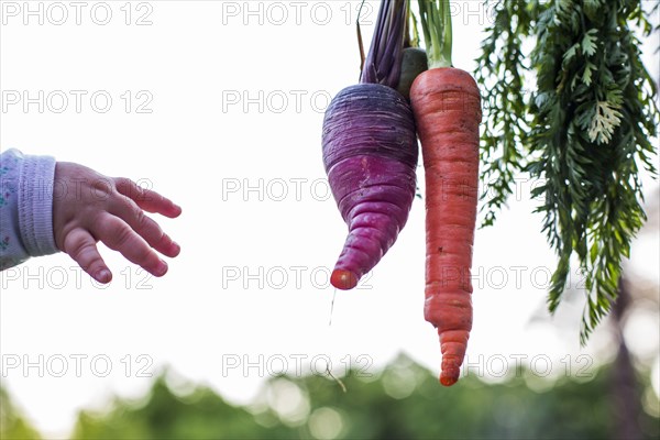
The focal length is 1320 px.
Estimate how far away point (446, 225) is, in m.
0.796
